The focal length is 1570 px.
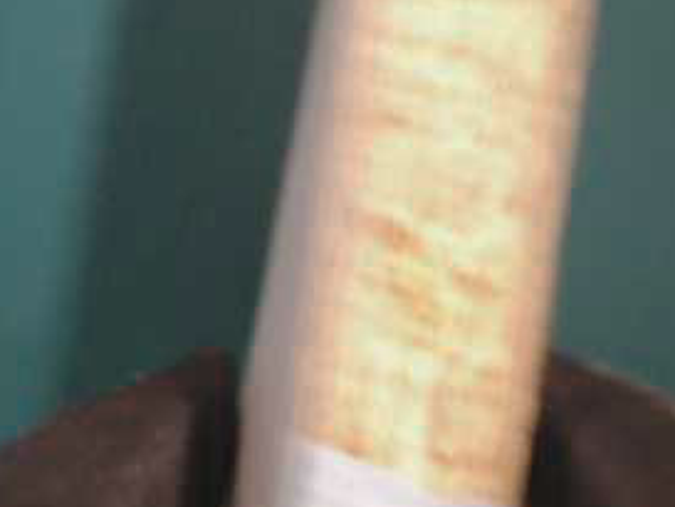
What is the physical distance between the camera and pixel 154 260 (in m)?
0.169

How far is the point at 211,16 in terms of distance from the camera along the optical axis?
0.173 meters

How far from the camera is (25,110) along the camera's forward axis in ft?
0.577

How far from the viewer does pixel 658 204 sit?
0.165m

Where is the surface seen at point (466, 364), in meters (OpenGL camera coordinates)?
(0.009, -0.008, -0.112)

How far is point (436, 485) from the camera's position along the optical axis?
0.110 meters

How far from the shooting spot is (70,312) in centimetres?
17.0

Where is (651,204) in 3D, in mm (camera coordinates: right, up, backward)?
(33, 5, -165)

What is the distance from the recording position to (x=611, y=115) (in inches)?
6.59

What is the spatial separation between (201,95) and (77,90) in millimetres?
14

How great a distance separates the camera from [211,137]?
17.0 cm

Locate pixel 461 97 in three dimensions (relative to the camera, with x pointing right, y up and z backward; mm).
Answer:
(9, 11, -116)

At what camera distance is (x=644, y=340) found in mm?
162
